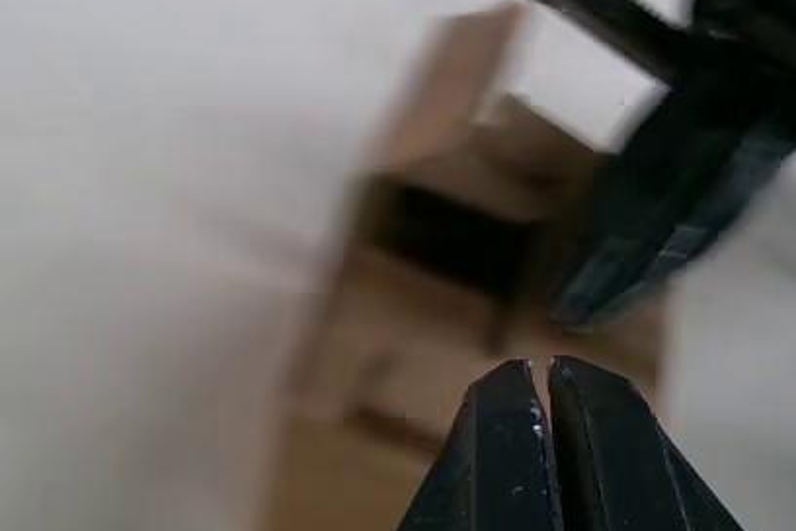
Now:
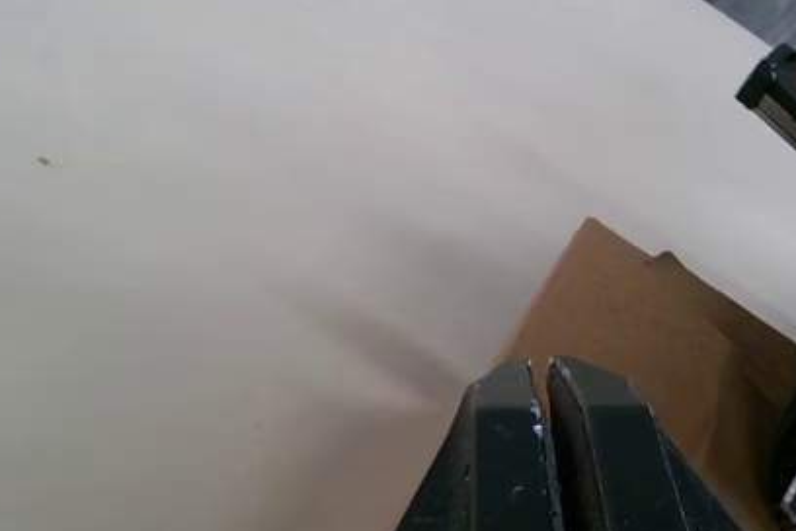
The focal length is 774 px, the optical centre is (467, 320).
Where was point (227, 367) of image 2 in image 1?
[191, 283]
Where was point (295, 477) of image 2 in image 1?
[260, 357]
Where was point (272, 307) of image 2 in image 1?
[218, 229]
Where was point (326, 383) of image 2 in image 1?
[273, 283]
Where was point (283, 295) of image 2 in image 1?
[226, 218]
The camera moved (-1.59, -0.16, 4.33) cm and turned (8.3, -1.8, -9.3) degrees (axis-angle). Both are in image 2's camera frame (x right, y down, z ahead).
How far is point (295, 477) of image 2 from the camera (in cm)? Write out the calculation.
Same point in image 1: (260, 357)
Lens distortion: small
With the camera's turn undone = (260, 357) rotated by (-8.3, 1.8, 9.3) degrees = (271, 437)
Shift in y = 437 - 477 = -40 px
Pixels from centre = 437 - 320 = 117 px
Depth = (focal length * move down - pixels from centre * move ahead) / shift = (774 * (-0.16) - 117 * 4.33) / (-40) = (-123.84 - 506.61) / (-40) = -630.45 / (-40) = 15.8 cm
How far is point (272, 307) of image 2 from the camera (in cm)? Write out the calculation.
Same point in image 1: (218, 229)
Lens distortion: small
With the camera's turn undone = (218, 229) rotated by (-8.3, 1.8, 9.3) degrees = (255, 305)
Shift in x = 255 - 272 = -17 px
Pixels from centre = 255 - 467 = -212 px
Depth = (focal length * move right - pixels from centre * move ahead) / shift = (774 * (-1.59) - (-212) * 4.33) / (-17) = (-1230.66 - (-917.96)) / (-17) = -312.7 / (-17) = 18.4 cm
